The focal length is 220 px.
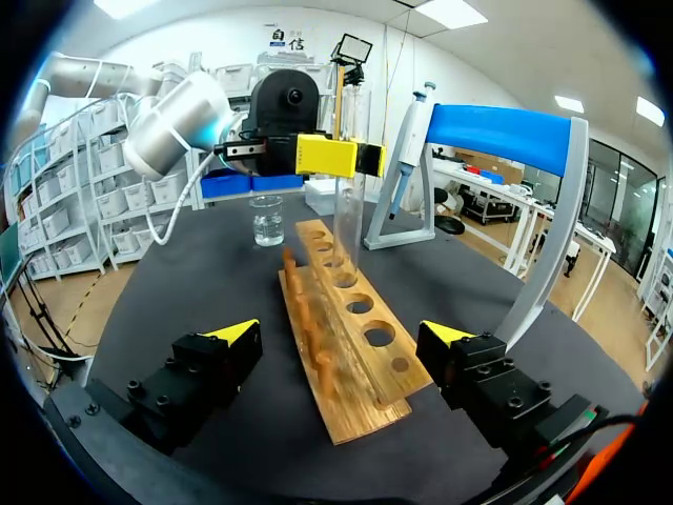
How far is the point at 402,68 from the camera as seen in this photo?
6.750 ft

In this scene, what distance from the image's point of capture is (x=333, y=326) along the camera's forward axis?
0.734 feet

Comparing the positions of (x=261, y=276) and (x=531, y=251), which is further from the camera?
(x=531, y=251)

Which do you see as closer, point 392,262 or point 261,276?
point 261,276

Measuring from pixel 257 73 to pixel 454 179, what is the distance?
195.0cm

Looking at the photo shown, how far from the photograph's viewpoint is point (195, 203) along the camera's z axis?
1524 mm

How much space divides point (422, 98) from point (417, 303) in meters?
0.295

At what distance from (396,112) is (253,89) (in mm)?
2734

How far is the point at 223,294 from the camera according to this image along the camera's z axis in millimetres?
279

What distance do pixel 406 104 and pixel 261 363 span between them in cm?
298.8

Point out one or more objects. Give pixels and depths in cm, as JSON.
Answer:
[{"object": "rack", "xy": [352, 341], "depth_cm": 12.7}]

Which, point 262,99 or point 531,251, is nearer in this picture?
point 262,99

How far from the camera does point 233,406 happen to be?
142 mm

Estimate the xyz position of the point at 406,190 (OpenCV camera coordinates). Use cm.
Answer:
(86.2, -72.6, 278.8)

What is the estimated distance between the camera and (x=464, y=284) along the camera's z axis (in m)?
0.313

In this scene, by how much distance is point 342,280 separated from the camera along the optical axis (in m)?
0.173

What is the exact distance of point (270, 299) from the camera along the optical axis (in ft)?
0.915

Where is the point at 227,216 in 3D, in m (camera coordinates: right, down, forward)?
(-0.309, -0.081, 0.546)
